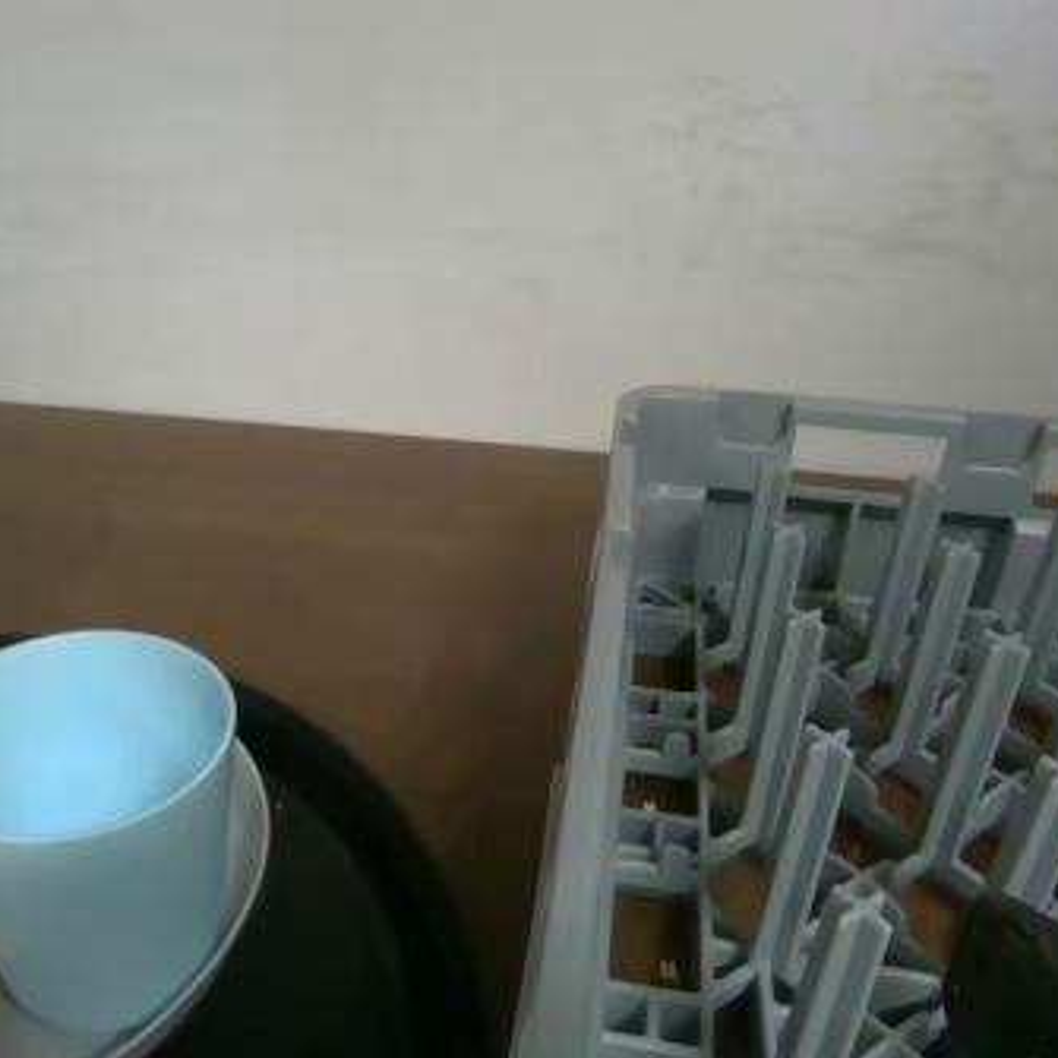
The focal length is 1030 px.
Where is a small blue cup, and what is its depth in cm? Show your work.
Pixel: (71, 746)
Opposite edges: (51, 1023), (78, 632)
Apparent span = √((78 - 51)² + (1023 - 632)²) = 392 px
Real span ≈ 9.7 cm
Depth = focal length · real span / apparent span = 1030 · 9.7 / 392 = 25.5 cm
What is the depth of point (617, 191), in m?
0.553
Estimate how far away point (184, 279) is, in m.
0.622
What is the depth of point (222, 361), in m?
0.644
